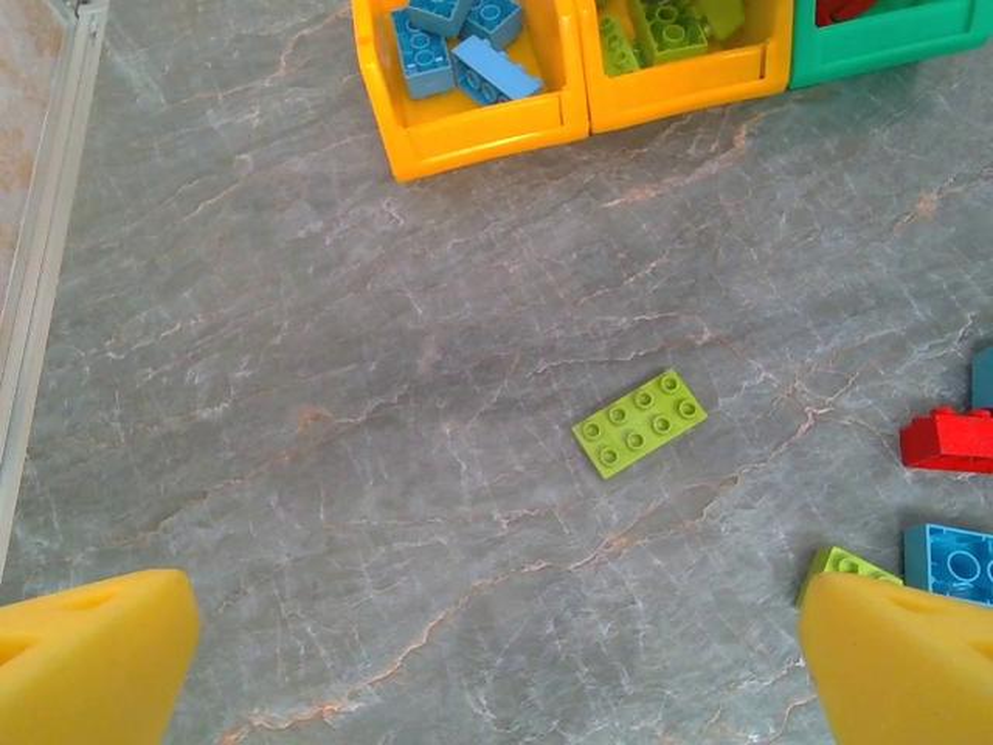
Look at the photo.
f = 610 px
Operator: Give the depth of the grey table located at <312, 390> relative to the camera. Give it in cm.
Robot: I'd estimate 35cm.
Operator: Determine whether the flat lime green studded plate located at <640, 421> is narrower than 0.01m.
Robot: no
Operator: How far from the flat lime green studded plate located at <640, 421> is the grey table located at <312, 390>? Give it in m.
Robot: Looks like 0.18m.
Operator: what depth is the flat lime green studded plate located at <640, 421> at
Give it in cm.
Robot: 32cm from the camera.
